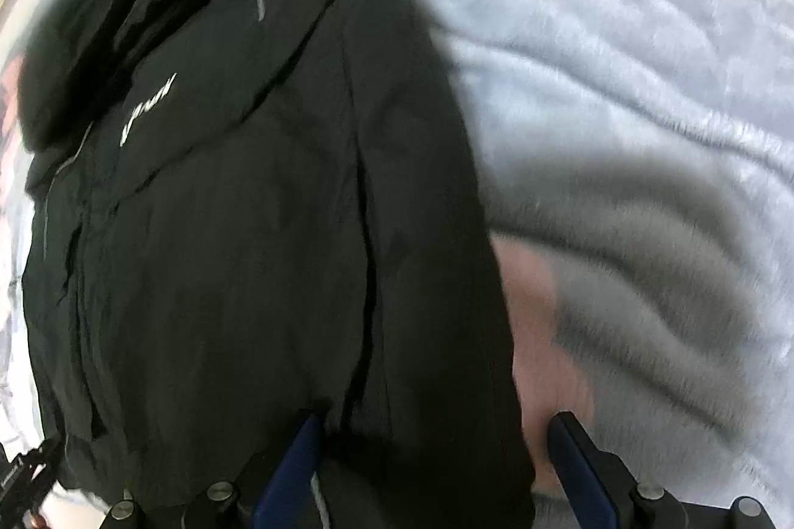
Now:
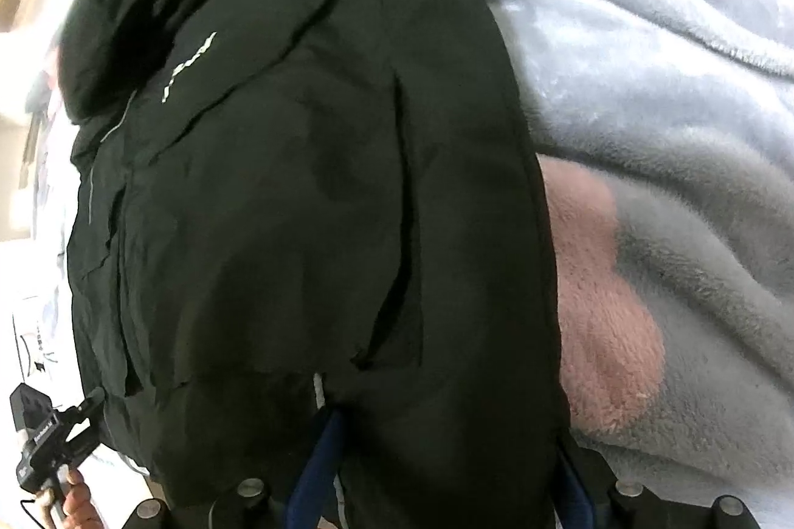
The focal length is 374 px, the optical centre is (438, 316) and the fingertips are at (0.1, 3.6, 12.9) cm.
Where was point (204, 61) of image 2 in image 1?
[164, 107]
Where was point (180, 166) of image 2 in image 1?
[141, 219]
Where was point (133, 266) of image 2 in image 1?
[94, 313]
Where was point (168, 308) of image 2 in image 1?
[134, 364]
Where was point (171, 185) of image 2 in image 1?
[132, 238]
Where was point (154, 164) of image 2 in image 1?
[114, 213]
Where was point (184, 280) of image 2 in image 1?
[149, 339]
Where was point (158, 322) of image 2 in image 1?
[124, 376]
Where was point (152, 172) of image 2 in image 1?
[112, 220]
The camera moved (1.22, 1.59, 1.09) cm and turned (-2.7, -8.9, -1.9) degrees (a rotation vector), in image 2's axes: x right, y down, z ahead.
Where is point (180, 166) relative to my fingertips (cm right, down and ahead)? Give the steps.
In image 1: (141, 219)
Lens distortion: too large to triangulate
Depth ≈ 14.6 cm
Right of the camera ≈ -13.1 cm
Down from the camera ≈ -7.7 cm
Offset = (right, down, depth) − fingertips = (-13.1, -7.7, 14.6) − (0.1, 3.6, 12.9) = (-13.2, -11.3, 1.7) cm
Between the fingers? no
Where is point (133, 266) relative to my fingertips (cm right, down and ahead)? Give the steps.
In image 1: (94, 313)
Lens distortion: too large to triangulate
Depth ≈ 16.8 cm
Right of the camera ≈ -18.4 cm
Down from the camera ≈ -3.0 cm
Offset = (right, down, depth) − fingertips = (-18.4, -3.0, 16.8) − (0.1, 3.6, 12.9) = (-18.5, -6.6, 3.9) cm
Between the fingers? no
